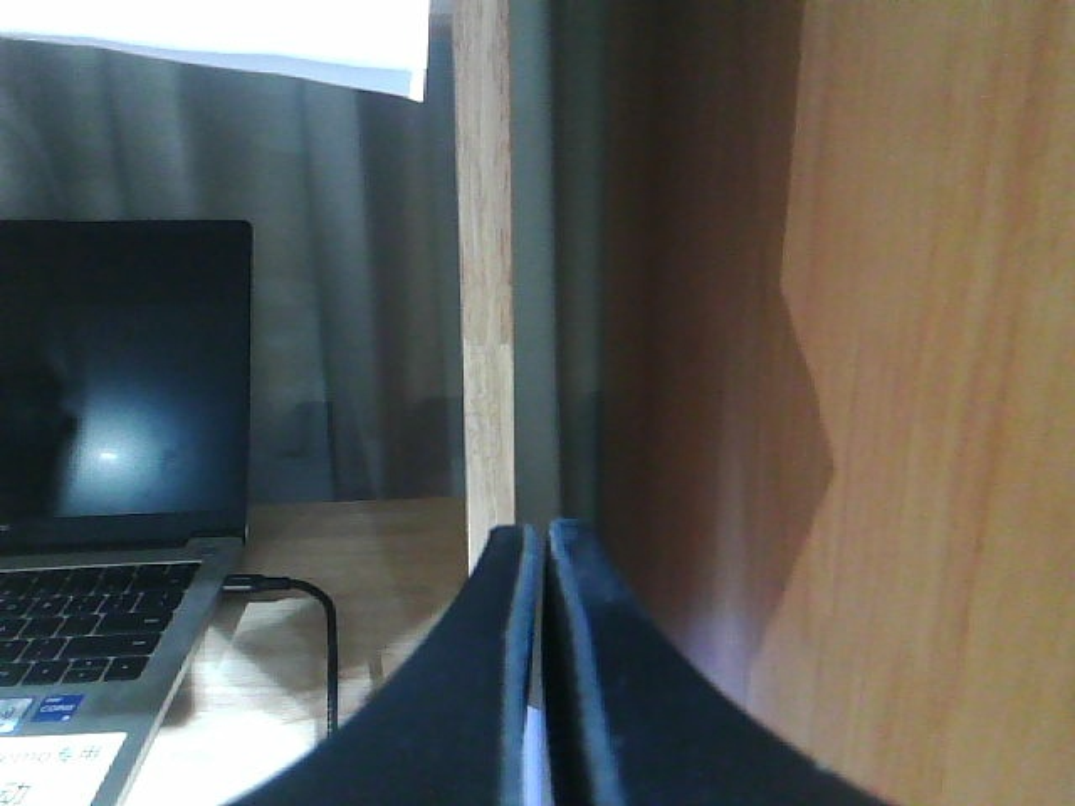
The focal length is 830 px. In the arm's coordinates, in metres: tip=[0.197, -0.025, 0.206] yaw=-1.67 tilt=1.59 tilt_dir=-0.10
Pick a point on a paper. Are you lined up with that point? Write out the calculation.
Paper: pixel (46, 771)
Where the gripper would land if lowered straight down: below the picture
Error right in the picture ≈ -0.199 m
Error up in the picture ≈ 0.172 m
Picture right, in the arm's axes = (cos(yaw), sin(yaw)) = (cos(-1.67), sin(-1.67)) = (-0.099, -0.995)
Picture up, in the arm's axes = (-sin(yaw), cos(yaw)) = (0.995, -0.099)
Move = error right × picture right + error up × picture up = -0.199 × (-0.099, -0.995) + 0.172 × (0.995, -0.099) = (0.191, 0.181) m
New position = tip + move = (0.197, -0.025) + (0.191, 0.181) = (0.388, 0.156) m
Distance to move = √(0.191² + 0.181²) = 0.263 m
Lined up (within 0.02 m)? 0.263 ≥ 0.02, so no
